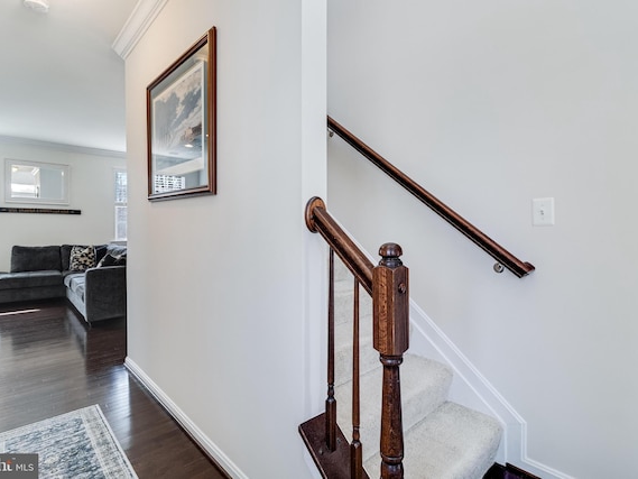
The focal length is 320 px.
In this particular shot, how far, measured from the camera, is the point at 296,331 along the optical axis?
43.1 inches

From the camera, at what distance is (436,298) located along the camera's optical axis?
1.70m

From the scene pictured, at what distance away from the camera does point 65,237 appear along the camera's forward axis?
592cm

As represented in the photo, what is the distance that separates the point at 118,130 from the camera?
499 cm

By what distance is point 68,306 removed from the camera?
461 cm

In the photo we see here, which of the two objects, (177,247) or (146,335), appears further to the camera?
(146,335)

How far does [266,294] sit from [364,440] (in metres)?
0.64

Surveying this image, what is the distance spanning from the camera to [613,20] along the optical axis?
1138 mm

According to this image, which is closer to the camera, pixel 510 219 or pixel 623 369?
pixel 623 369

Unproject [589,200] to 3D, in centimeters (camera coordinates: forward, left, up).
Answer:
(120, -101, 15)

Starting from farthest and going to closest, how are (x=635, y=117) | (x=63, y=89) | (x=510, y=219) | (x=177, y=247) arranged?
(x=63, y=89)
(x=177, y=247)
(x=510, y=219)
(x=635, y=117)

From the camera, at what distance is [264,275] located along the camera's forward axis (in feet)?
4.07

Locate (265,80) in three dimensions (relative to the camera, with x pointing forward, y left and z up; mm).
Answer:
(1213, 203, 598)

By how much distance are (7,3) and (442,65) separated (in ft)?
9.16

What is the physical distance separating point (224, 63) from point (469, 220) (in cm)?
135

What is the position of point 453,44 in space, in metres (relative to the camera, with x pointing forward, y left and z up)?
(1.60, -0.66, 0.96)

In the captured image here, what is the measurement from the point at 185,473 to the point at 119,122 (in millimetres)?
4718

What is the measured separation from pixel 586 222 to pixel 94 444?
245 centimetres

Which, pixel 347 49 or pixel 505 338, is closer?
pixel 505 338

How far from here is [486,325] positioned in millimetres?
1500

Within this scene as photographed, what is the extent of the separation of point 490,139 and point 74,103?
15.0ft

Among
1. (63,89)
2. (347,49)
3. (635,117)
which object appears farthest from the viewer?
(63,89)

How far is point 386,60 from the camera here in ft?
6.35
